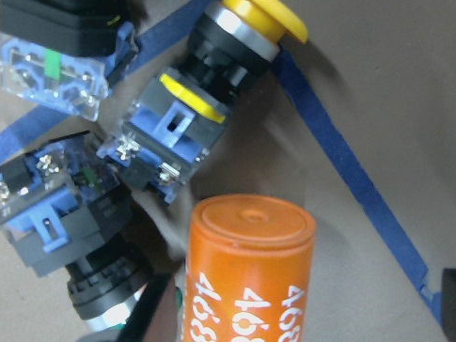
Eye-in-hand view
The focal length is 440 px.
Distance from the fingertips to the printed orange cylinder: 3 centimetres.
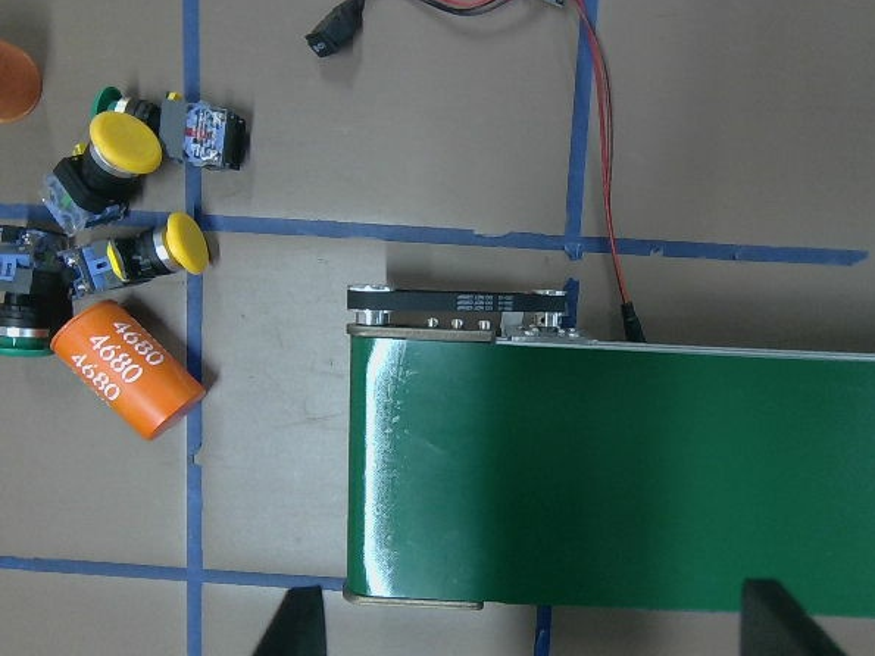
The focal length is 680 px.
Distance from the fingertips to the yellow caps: 34 centimetres.
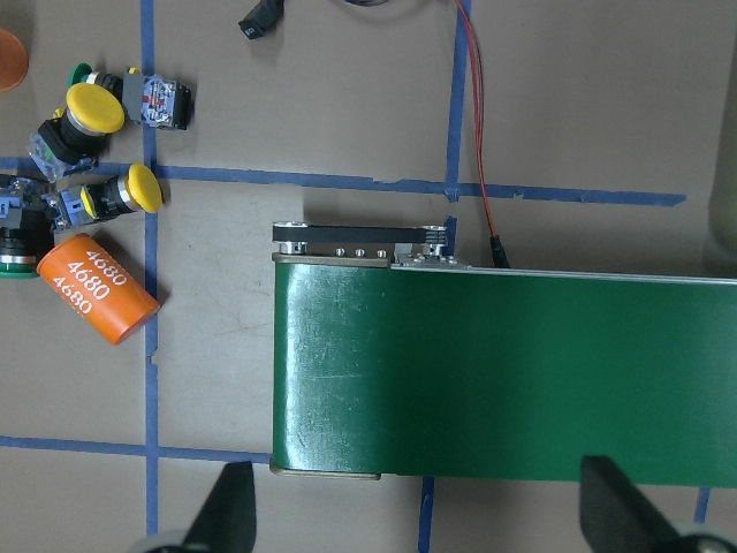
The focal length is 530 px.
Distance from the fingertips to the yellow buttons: 34 centimetres.
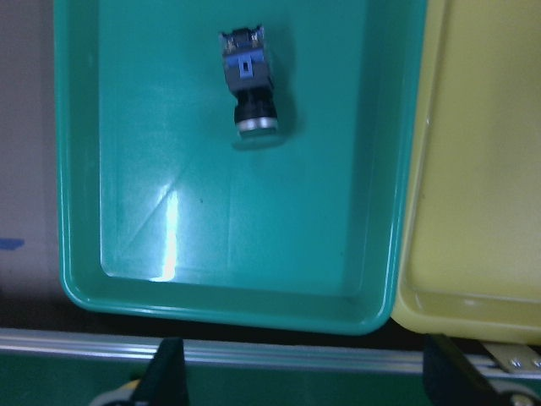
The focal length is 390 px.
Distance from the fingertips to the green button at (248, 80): 16 centimetres.
